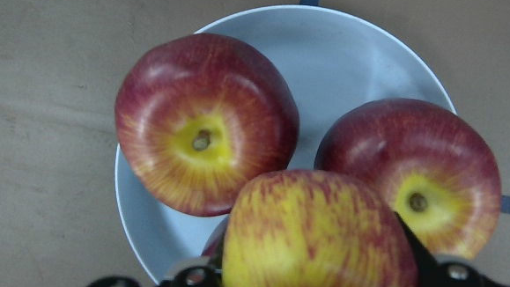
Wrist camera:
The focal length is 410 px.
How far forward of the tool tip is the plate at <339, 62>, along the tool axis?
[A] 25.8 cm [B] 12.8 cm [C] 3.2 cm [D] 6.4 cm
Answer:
D
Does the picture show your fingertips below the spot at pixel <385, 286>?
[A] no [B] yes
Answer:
A
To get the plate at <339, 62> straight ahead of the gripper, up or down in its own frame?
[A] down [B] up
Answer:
B
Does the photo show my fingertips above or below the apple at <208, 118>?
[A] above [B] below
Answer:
B
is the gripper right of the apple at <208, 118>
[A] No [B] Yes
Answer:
B
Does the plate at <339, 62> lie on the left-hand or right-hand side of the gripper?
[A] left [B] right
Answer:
B
